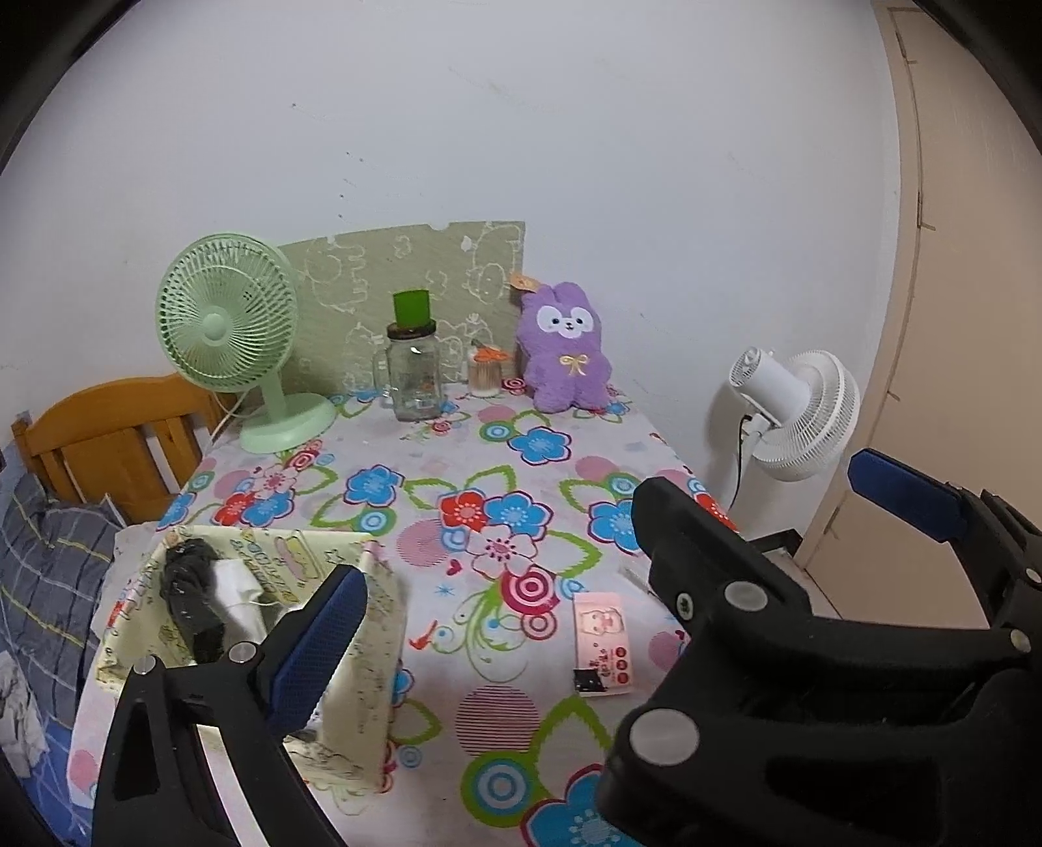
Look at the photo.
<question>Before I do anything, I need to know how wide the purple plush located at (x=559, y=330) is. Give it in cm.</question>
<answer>Approximately 11.9 cm.</answer>
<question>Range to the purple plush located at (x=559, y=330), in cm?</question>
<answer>Approximately 59.5 cm.</answer>
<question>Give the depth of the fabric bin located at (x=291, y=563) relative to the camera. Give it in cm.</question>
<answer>Approximately 25.3 cm.</answer>
